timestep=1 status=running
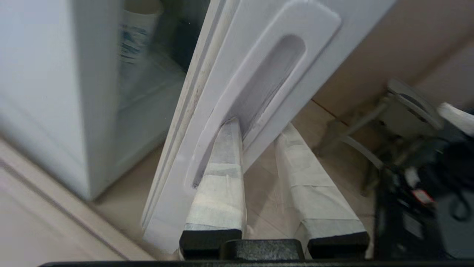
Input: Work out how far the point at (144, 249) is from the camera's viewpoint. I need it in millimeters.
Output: 304 mm
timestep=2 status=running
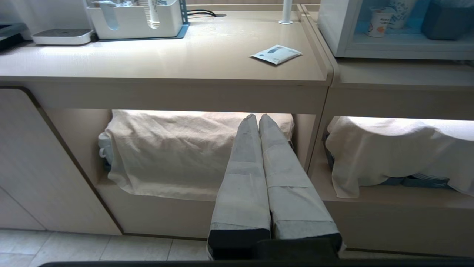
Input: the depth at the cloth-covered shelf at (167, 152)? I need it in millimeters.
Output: 933 mm
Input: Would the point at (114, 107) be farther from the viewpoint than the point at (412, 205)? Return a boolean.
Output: false
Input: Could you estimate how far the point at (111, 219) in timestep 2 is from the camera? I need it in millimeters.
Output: 1092 mm
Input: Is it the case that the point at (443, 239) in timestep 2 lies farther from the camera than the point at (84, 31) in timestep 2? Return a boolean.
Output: true
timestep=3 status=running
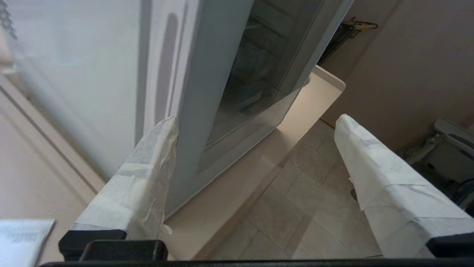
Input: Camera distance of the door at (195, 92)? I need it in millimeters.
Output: 194 mm
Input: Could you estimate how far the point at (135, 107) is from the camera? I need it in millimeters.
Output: 218 mm
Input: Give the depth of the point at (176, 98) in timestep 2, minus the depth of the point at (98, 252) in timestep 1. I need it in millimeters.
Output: 358 mm
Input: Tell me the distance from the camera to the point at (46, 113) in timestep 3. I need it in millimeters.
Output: 409 mm
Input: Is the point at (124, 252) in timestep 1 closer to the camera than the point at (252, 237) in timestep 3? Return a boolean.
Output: true
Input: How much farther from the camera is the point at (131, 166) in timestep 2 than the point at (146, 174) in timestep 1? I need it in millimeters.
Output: 595 mm
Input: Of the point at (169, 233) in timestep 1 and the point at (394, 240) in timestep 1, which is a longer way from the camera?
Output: the point at (394, 240) in timestep 1
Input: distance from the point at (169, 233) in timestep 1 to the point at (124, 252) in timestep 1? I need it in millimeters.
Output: 91 mm
